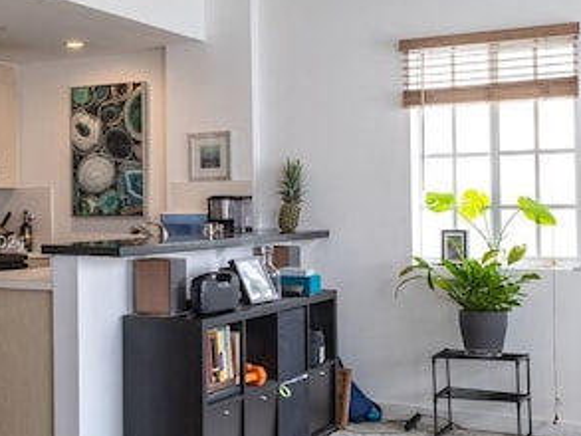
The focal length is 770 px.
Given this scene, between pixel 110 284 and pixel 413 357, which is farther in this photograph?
pixel 413 357

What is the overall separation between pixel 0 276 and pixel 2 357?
0.36 meters

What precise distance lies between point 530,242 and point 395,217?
2.67ft

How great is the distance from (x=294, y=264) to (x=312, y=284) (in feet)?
1.26

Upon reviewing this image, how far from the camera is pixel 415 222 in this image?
4.56m

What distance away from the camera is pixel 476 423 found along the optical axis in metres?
4.27

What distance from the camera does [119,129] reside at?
5.59 metres

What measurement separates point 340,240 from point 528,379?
1.42 metres

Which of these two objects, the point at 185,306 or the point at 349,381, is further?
the point at 349,381

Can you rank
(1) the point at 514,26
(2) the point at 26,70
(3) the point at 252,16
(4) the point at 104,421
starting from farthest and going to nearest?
(2) the point at 26,70 → (3) the point at 252,16 → (1) the point at 514,26 → (4) the point at 104,421

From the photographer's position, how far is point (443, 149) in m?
4.52

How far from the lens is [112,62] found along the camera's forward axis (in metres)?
5.65

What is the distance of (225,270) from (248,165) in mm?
1435

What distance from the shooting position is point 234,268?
3763 millimetres

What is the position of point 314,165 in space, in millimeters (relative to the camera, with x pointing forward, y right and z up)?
(4842, 159, 325)

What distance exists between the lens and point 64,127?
589cm

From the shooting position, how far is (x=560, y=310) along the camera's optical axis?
4.05 metres

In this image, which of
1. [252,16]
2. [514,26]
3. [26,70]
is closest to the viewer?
[514,26]

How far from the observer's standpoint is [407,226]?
178 inches

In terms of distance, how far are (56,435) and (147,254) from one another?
0.85 m

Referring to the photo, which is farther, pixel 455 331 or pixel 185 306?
pixel 455 331

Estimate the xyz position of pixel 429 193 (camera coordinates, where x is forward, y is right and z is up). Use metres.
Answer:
(4.47, 0.82, 0.15)

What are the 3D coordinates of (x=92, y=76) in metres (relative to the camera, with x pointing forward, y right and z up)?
(5.74, -1.37, 0.99)
